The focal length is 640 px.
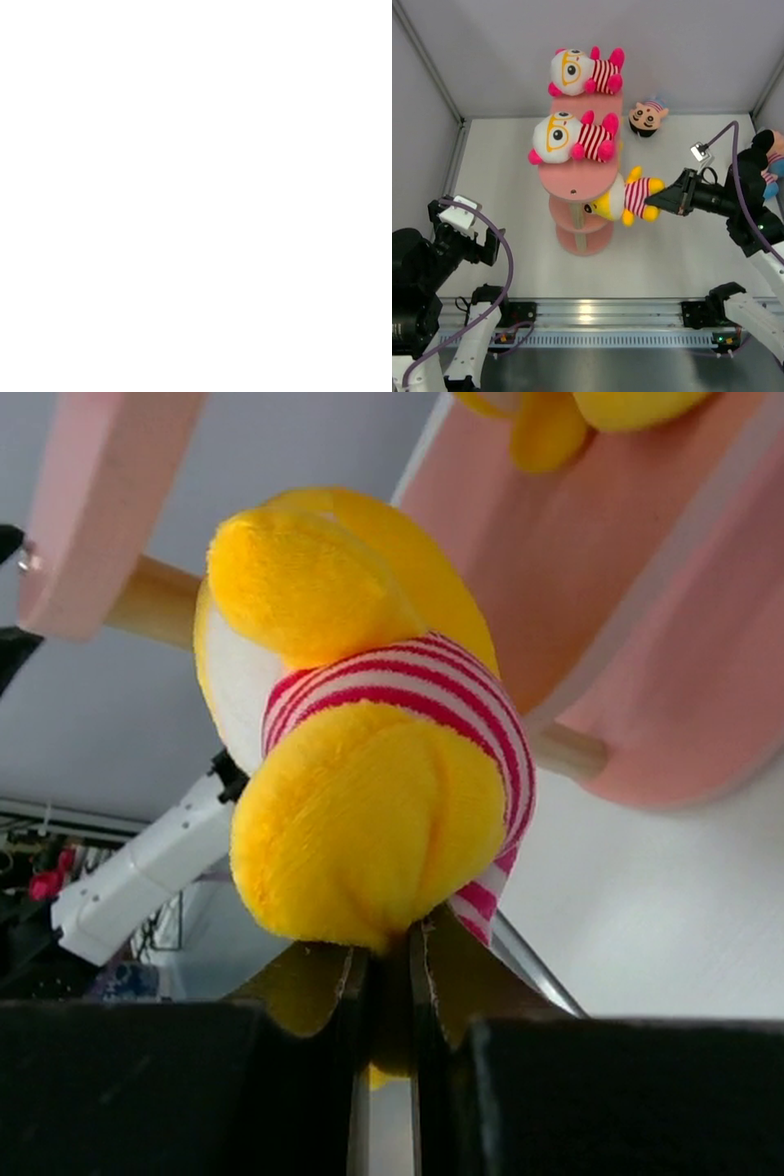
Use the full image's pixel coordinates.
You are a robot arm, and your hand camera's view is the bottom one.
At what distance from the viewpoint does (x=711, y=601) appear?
1.243 ft

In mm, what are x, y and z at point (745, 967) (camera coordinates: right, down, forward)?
(195, 101, 343)

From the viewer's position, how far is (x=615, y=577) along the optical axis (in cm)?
23.0

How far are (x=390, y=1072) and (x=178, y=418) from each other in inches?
5.52

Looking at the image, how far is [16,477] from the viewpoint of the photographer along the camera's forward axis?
2.145 ft

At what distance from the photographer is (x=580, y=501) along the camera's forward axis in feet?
0.813

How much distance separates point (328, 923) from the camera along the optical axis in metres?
0.095

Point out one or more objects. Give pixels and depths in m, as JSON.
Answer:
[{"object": "bear", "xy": [355, 742], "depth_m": 0.096}]

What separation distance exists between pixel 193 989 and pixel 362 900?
87.2 cm

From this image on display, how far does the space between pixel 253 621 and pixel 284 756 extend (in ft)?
0.122

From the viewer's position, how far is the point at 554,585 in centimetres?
25.2

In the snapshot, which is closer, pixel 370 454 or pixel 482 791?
pixel 482 791

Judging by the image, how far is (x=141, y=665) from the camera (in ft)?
2.634

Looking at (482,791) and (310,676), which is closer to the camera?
(482,791)

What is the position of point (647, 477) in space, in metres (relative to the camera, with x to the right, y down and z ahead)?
(0.092, -0.110, 0.226)

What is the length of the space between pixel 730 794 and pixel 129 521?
0.344 m

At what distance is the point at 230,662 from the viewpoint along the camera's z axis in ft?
0.487
